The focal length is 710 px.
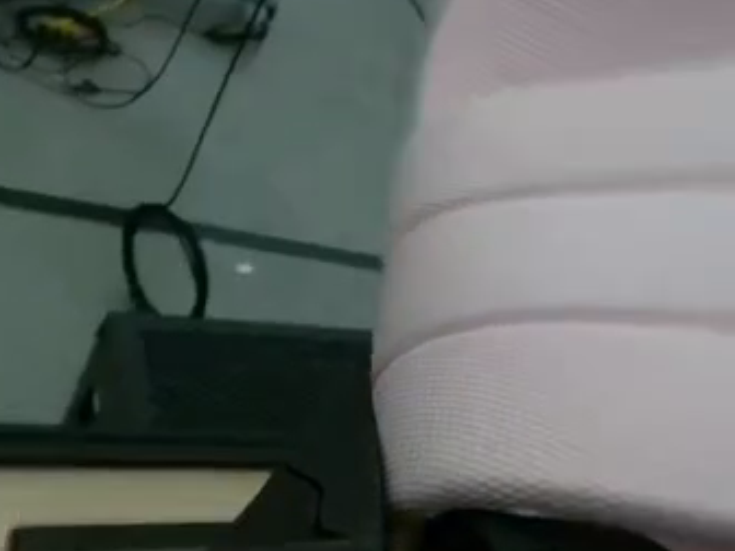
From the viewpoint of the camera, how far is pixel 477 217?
95mm

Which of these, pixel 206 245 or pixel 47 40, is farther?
pixel 47 40

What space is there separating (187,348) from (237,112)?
173.1cm

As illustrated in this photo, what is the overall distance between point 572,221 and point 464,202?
0.046ft

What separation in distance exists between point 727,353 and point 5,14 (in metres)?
2.574

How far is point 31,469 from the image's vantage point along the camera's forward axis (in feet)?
1.281

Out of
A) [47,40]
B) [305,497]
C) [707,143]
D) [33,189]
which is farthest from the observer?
[47,40]

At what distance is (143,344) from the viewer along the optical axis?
0.846 m

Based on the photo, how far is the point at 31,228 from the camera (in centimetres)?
165.3

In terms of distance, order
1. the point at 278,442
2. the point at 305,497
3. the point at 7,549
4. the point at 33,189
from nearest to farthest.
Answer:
1. the point at 305,497
2. the point at 7,549
3. the point at 278,442
4. the point at 33,189

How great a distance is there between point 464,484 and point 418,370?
0.019m

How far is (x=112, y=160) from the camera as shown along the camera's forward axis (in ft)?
6.445

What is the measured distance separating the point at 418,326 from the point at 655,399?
29mm

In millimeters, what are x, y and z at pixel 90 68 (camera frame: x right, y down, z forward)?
(-886, -660, 2213)

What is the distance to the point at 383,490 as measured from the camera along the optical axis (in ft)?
0.235

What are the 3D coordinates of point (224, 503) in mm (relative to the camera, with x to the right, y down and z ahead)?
(-91, 144, 440)

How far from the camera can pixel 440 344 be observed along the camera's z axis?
89mm

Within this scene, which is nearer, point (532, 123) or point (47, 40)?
point (532, 123)

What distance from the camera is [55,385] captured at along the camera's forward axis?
1.391 m

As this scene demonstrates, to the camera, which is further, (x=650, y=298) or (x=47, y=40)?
(x=47, y=40)

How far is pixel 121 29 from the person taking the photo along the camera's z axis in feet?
8.055

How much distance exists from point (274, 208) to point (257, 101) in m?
0.589

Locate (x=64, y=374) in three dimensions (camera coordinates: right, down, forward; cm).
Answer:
(-62.7, 20.6, 142.1)
